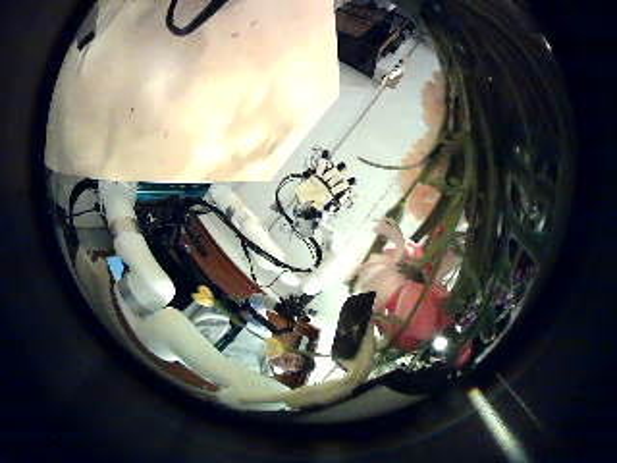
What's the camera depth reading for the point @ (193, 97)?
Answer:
approx. 25.6 cm
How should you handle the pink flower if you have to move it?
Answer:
Gently, by the stem, without crushing petals.
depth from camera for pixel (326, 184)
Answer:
approx. 44.2 cm
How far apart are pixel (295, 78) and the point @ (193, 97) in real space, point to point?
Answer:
approx. 35.9 cm
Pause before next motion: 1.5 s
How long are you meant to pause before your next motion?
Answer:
1.5 seconds
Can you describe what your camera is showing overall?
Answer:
It's a round, fisheye view of a cluttered workspace with dark edges. Pink flowers and green stems fill the right side, while a large pale panel takes up the upper left. In between are a robotic-looking hand with black cables and, lower down, white jointed arm-like parts.
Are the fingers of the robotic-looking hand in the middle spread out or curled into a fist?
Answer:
The fingers are spread out.
